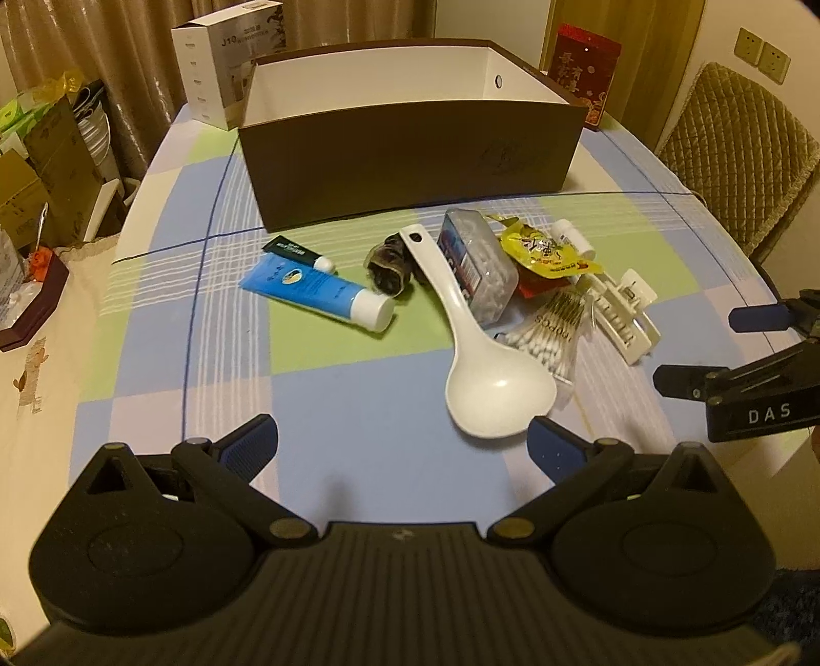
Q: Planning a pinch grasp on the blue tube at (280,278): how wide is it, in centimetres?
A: roughly 3.1 cm
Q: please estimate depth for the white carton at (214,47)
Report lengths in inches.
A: Around 14.6 in.
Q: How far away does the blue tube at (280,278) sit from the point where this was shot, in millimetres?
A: 311 mm or so.
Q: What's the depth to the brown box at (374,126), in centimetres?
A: Roughly 29.2 cm from the viewpoint.
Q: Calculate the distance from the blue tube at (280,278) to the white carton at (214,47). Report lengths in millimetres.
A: 379 mm
